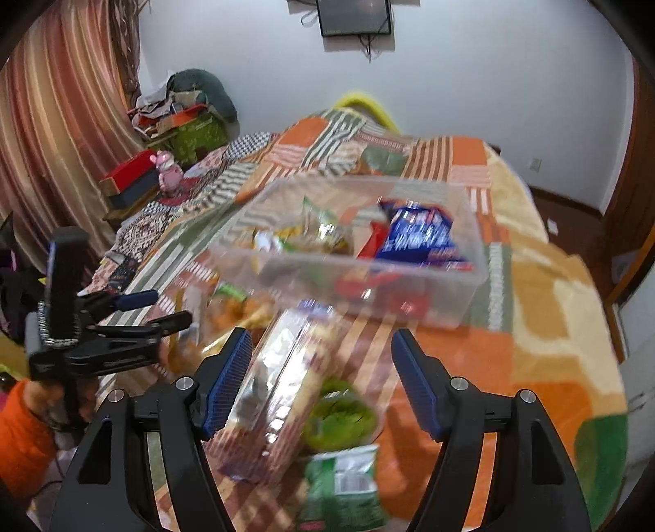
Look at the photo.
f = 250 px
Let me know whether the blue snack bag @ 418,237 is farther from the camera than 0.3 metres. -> no
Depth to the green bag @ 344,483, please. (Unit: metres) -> 0.11 metres
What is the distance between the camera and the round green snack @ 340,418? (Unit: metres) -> 0.14 metres
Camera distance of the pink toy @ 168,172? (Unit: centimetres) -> 92 centimetres
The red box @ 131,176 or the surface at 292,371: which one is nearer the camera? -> the surface at 292,371
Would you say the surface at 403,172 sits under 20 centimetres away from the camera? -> no
